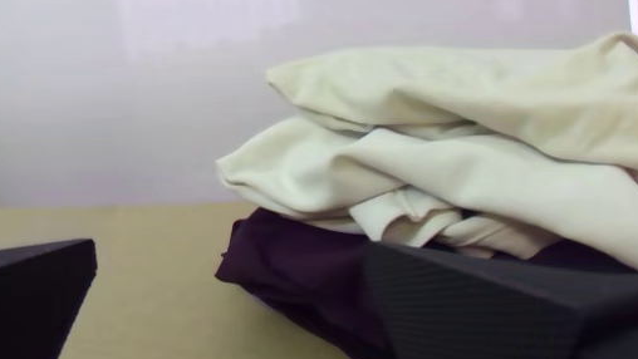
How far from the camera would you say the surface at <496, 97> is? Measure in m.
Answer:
~0.204 m
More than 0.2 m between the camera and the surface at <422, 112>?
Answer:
yep
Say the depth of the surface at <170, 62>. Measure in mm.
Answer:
~640 mm
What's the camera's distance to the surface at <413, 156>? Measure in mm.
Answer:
~217 mm
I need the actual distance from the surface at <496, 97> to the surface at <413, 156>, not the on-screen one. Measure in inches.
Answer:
~2.1 in
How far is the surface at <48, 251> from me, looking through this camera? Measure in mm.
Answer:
~73 mm
